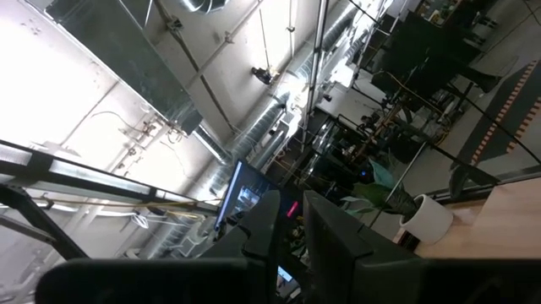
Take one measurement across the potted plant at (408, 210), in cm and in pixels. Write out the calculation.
True size ≈ 22.6 cm
Endpoints: (354, 186), (447, 229)
Size in pixels = √((447 - 354)² + (229 - 186)²) = 102 px
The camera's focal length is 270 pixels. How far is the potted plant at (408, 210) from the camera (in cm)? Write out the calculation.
Distance from the camera = focal length · true size / size in pixels = 270 · 22.6 / 102 = 59.8 cm
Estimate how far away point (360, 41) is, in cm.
491.6
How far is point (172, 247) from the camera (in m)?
4.460
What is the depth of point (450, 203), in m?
0.671
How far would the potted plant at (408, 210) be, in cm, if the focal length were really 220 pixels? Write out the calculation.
Distance from the camera = focal length · true size / size in pixels = 220 · 22.6 / 102 = 48.7 cm
